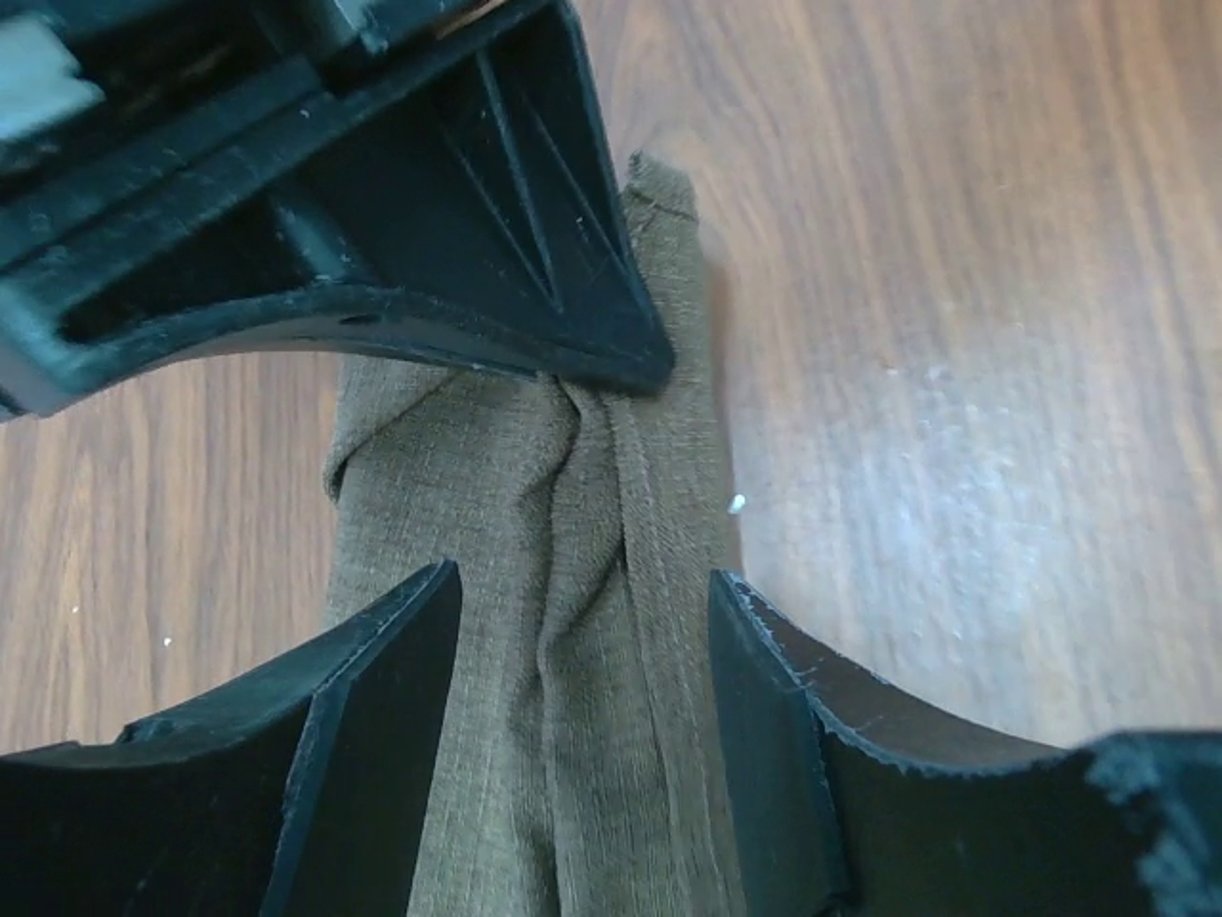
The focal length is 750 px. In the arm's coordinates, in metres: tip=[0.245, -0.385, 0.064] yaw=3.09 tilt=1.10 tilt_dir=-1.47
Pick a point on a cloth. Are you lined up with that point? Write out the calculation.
Cloth: pixel (575, 501)
Spot straight below the gripper: (632, 598)
Gap right in the image ≈ -0.014 m
Gap up in the image ≈ 0.024 m
Image right, in the arm's axes = (cos(yaw), sin(yaw)) = (cos(3.09), sin(3.09)) = (-0.999, 0.052)
Image up, in the arm's axes = (-sin(yaw), cos(yaw)) = (-0.052, -0.999)
Move = gap right × image right + gap up × image up = -0.014 × (-0.999, 0.052) + 0.024 × (-0.052, -0.999) = (0.013, -0.025) m
Goal = tip + move = (0.245, -0.385) + (0.013, -0.025) = (0.258, -0.410) m
Distance to move = √(0.013² + (-0.025)²) = 0.028 m
Lined up (within 0.02 m)? 0.028 ≥ 0.02, so no
